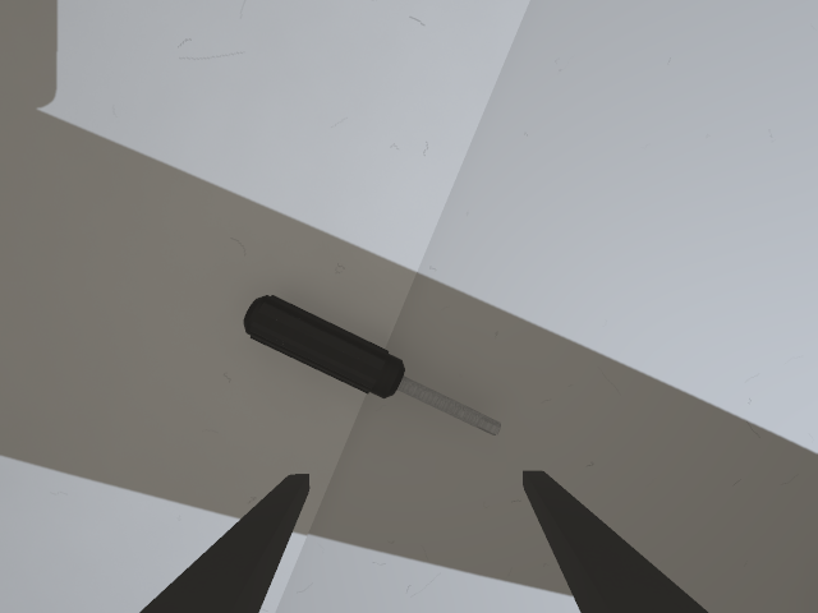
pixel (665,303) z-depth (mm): 203
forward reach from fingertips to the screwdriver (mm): 42
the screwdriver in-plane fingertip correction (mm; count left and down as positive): 29, -32
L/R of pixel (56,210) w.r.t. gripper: left
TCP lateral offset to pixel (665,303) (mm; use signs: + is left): -117
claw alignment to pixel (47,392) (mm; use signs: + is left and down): 170, -11
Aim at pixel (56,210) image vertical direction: up
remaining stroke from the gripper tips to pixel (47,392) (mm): 59
